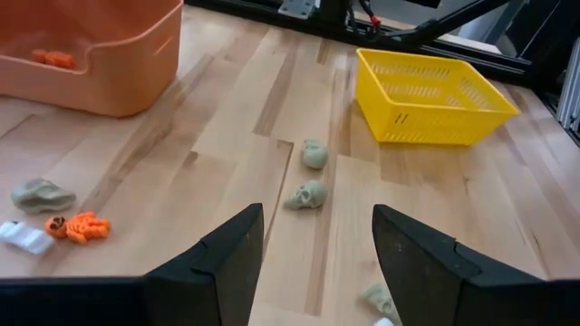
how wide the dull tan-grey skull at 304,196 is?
19 millimetres

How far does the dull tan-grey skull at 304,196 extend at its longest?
30 millimetres

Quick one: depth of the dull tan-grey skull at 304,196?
232 millimetres

